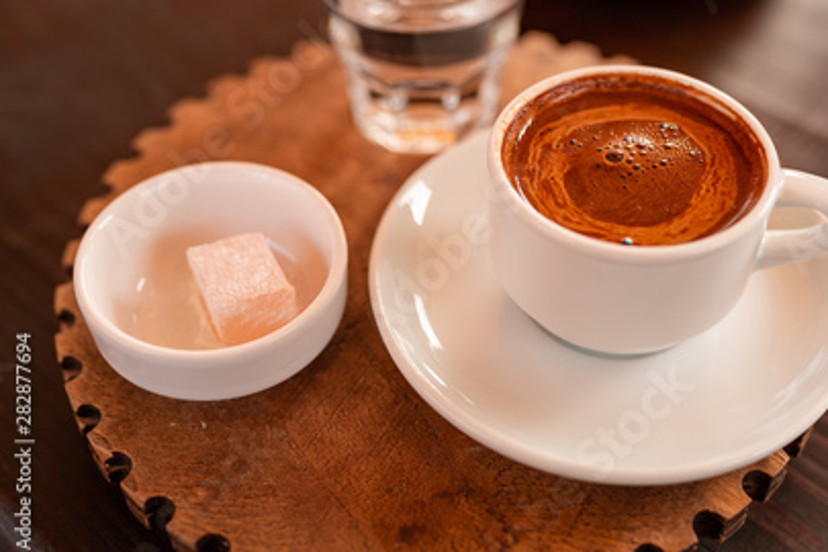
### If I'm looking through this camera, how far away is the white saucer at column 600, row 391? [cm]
34.3 cm

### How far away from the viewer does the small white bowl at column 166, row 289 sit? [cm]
36.8 cm

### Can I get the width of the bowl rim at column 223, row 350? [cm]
6.5 cm

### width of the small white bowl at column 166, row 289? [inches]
2.7 in

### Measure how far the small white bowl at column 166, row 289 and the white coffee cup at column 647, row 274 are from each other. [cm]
12.5 cm

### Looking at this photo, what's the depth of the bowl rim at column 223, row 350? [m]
0.333 m

